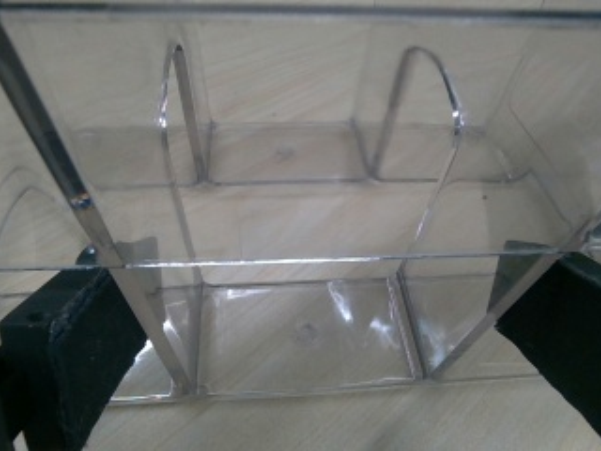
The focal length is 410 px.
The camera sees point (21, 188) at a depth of 0.059 metres.
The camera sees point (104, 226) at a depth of 0.065 metres.
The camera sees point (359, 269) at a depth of 0.170 metres.
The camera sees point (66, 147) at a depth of 0.056 metres.
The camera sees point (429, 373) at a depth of 0.144 metres.
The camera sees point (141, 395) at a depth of 0.135 metres.
